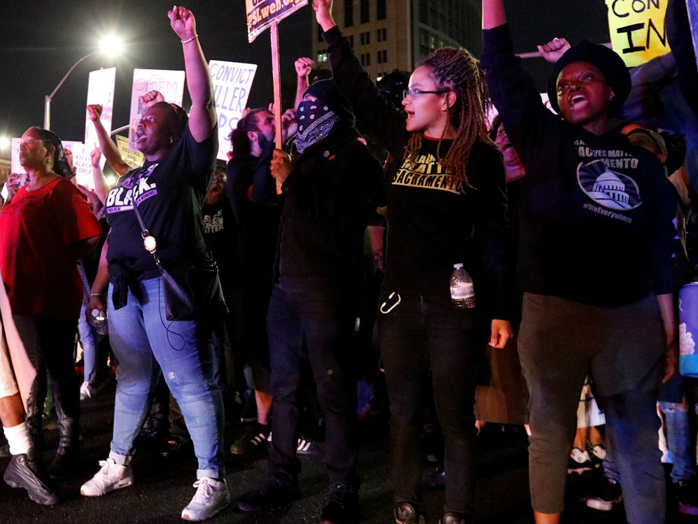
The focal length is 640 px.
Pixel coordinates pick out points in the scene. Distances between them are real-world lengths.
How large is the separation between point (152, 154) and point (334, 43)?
1.38 m

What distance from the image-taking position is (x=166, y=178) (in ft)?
12.4

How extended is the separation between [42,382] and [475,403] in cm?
325

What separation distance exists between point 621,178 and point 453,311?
3.01ft

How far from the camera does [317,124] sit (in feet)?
11.9

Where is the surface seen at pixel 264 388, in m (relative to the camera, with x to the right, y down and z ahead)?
(-0.65, 0.97, 5.00)

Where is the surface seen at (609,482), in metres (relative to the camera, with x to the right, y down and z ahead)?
(1.62, 1.37, 4.08)

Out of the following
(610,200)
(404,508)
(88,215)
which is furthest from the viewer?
(88,215)

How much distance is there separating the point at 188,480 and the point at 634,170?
3296 mm

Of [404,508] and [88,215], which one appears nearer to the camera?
[404,508]

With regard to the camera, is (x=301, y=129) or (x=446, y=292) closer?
(x=446, y=292)

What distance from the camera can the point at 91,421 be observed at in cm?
603

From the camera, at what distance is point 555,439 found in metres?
2.68

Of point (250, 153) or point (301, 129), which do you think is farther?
point (250, 153)

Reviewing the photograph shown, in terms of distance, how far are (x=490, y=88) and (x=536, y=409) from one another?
4.58ft

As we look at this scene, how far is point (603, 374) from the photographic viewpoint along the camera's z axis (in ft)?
8.57

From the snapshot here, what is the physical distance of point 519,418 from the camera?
11.4 ft

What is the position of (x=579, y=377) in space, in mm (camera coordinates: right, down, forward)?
(949, 471, 2665)

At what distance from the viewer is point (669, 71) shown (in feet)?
13.6

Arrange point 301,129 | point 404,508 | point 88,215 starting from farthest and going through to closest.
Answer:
point 88,215, point 301,129, point 404,508

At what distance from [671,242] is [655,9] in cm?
311

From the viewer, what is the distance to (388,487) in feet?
13.3

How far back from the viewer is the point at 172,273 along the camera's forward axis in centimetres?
375
